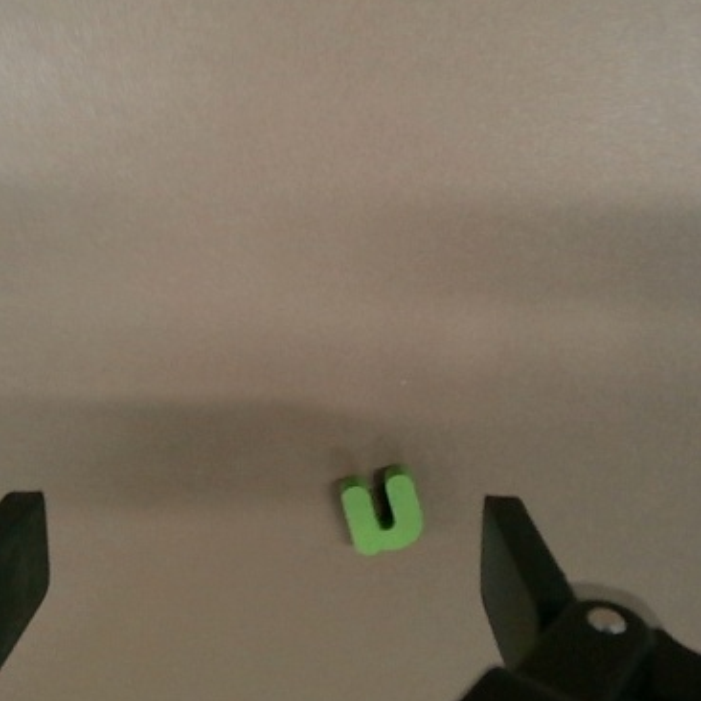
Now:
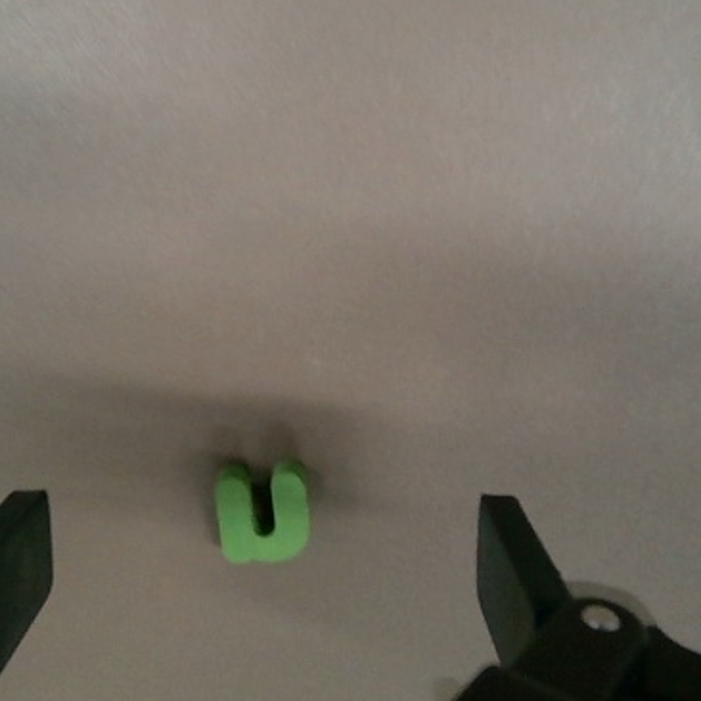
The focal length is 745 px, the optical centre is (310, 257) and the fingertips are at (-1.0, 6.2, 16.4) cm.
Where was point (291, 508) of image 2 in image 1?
[404, 501]
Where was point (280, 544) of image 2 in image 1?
[401, 534]
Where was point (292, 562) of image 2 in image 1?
[413, 547]
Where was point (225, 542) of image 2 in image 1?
[356, 540]
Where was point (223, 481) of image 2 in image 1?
[347, 489]
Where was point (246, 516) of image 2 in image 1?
[369, 514]
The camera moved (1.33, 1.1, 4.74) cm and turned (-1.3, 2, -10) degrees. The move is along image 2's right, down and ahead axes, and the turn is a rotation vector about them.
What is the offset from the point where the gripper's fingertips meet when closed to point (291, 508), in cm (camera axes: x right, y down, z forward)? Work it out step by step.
In image 1: (404, 501)
Lens distortion: small
Corrected for the turn = (404, 501) rotated by (1.3, -2, 10) degrees = (335, 492)
Parallax in x = 335 − 291 = 44 px
Pixels from centre = 335 − 310 = 25 px
Depth = (focal length × move right − pixels from centre × move ahead) / parallax = (745 × 1.33 − 25 × 4.74) / 44 = (990.85 − 118.5) / 44 = 872.35 / 44 = 19.8 cm
Right of the camera = (x − centre x) × depth / focal length = (291 − 310) × 19.8 / 745 = -0.5 cm
Down from the camera = (y − centre y) × depth / focal length = (508 − 257) × 19.8 / 745 = 6.7 cm
From the fingertips = (right, down, depth) − fingertips = (-0.5, 6.7, 19.8) − (-1.0, 6.2, 16.4) = (0.5, 0.5, 3.4) cm
Between the fingers? no
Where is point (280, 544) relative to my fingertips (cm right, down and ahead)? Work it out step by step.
In image 1: (401, 534)
Lens distortion: small
Corrected for the turn = (401, 534) rotated by (1.3, -2, 10) degrees = (327, 524)
Parallax in x = 327 − 280 = 47 px
Pixels from centre = 327 − 310 = 17 px
Depth = (focal length × move right − pixels from centre × move ahead) / parallax = (745 × 1.33 − 17 × 4.74) / 47 = (990.85 − 80.58) / 47 = 910.27 / 47 = 19.4 cm
Right of the camera = (x − centre x) × depth / focal length = (280 − 310) × 19.4 / 745 = -0.8 cm
Down from the camera = (y − centre y) × depth / focal length = (544 − 257) × 19.4 / 745 = 7.5 cm
From the fingertips = (right, down, depth) − fingertips = (-0.8, 7.5, 19.4) − (-1.0, 6.2, 16.4) = (0.2, 1.3, 3.0) cm
Between the fingers? no
